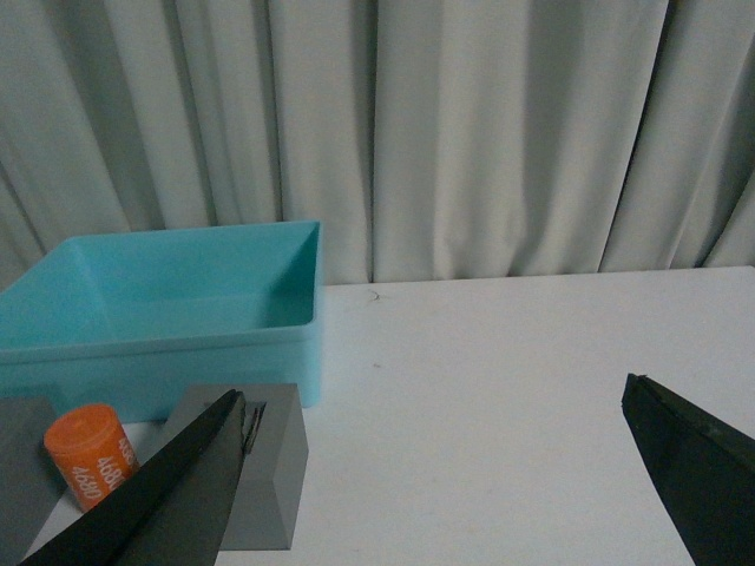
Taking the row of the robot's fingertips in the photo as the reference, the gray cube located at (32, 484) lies below it.
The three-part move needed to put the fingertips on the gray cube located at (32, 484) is 27.1 centimetres left, 23.6 centimetres down and 15.5 centimetres forward.
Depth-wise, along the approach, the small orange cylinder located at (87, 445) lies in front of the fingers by 15.0 centimetres.
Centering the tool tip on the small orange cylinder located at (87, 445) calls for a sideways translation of 21.1 centimetres left.
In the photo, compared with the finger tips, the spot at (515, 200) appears higher.
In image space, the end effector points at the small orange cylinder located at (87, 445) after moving down.
